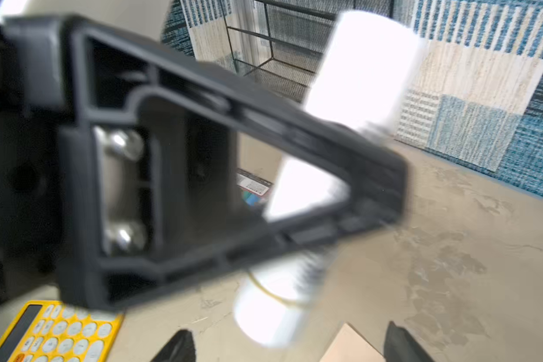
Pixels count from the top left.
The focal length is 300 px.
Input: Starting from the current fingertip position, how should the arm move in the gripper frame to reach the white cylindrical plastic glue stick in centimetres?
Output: 2.1 right, 8.2 up, 1.3 forward
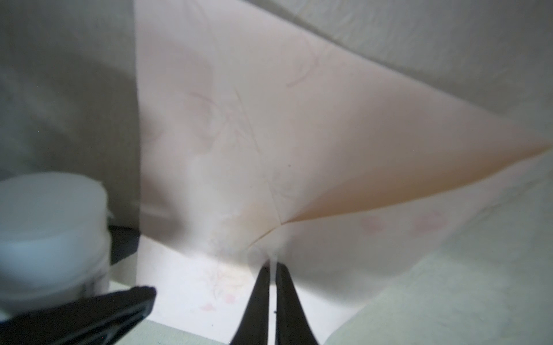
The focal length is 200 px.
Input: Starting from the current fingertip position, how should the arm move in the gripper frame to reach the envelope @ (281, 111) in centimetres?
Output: 0.3 right, 7.6 up, 0.2 back
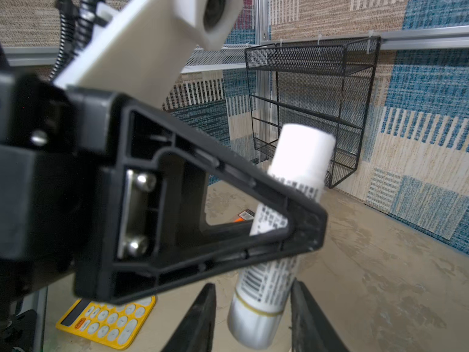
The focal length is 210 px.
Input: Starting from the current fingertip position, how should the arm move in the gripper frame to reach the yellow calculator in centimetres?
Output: 24.6 left, 27.2 down, 14.6 forward
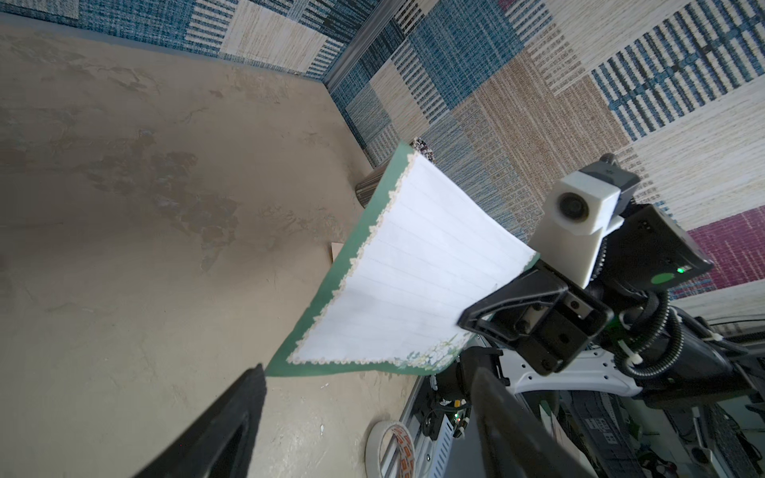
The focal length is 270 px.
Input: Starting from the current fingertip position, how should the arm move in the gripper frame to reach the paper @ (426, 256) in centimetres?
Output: 3.3 right, 1.2 up, 6.1 forward
